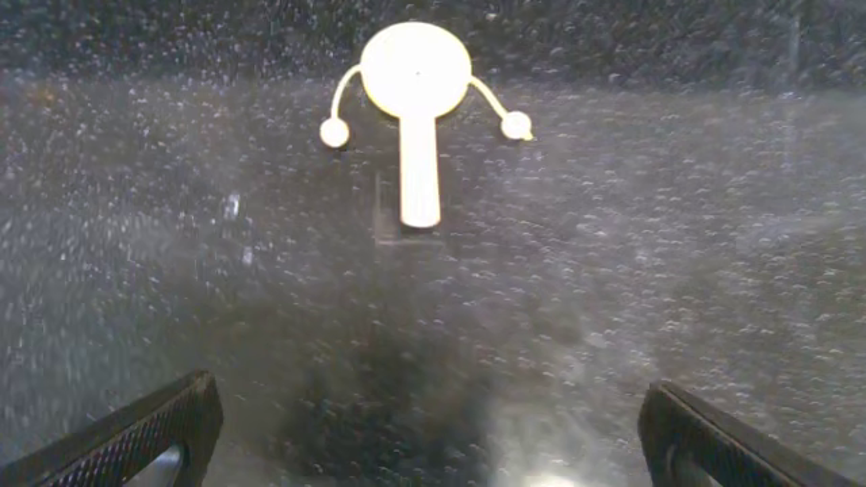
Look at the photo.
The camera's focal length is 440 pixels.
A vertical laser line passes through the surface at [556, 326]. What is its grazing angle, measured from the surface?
About 90 deg
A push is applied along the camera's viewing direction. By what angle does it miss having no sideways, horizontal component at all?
About 17 deg
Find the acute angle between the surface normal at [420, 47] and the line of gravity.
About 4 deg
